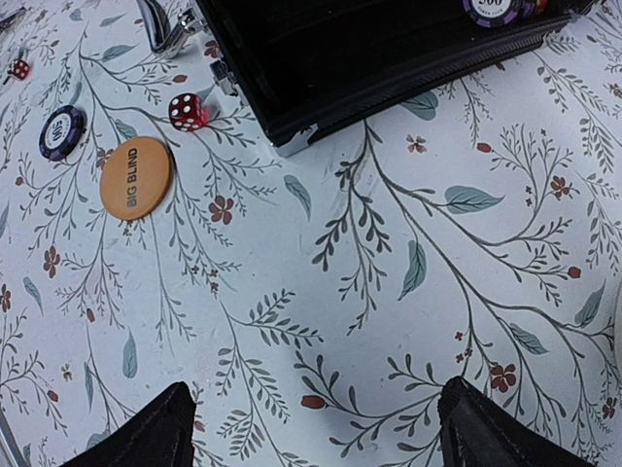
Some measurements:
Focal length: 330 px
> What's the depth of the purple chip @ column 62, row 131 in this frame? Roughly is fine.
171 mm.
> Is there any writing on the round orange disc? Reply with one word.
Yes
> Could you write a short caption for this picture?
Poker pieces and an open black case on a leafy, floral-patterned surface.
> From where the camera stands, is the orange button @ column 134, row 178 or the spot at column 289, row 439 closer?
The spot at column 289, row 439.
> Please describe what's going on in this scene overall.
A pale surface printed with leafy vines and small reddish flowers fills most of the view. Toward the top are an open black case, a few game chips, red dice and an orange disc. Two dark shapes, likely the gripper's fingers, poke in from the bottom edge.
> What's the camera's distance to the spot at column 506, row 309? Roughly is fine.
140 mm.
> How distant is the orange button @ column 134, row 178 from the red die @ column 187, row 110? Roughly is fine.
48 mm.
